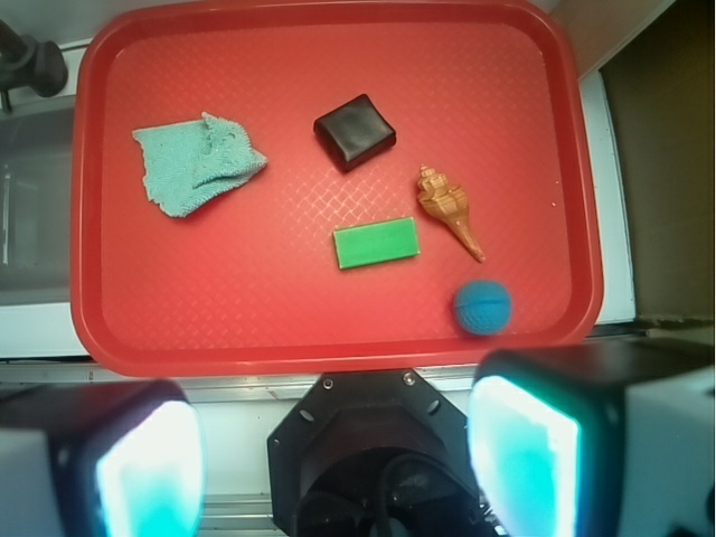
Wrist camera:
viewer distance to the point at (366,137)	10.3 inches.
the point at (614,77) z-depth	11.4 inches.
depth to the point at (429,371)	10.5 inches.
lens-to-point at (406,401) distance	9.9 inches.
